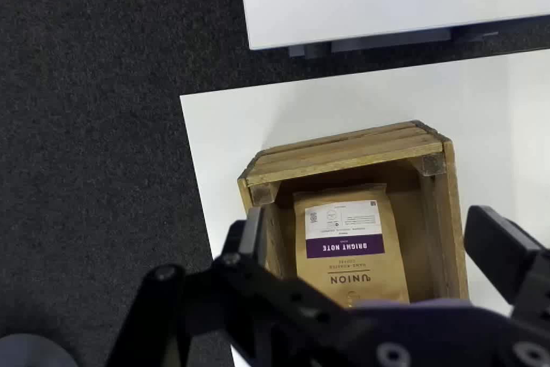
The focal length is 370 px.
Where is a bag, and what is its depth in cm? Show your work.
Location: (350, 263)
Edges: (295, 254), (398, 241)
Apparent size = sqrt((398 - 295)^2 + (254 - 241)^2) = 104 px
True size: about 12.6 cm
Distance from the camera = focal length * true size / apparent size = 370 * 12.6 / 104 = 44.8 cm
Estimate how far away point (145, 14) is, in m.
1.21
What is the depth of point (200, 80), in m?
1.26
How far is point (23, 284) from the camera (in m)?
1.55
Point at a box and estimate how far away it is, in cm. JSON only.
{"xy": [397, 154], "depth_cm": 36.4}
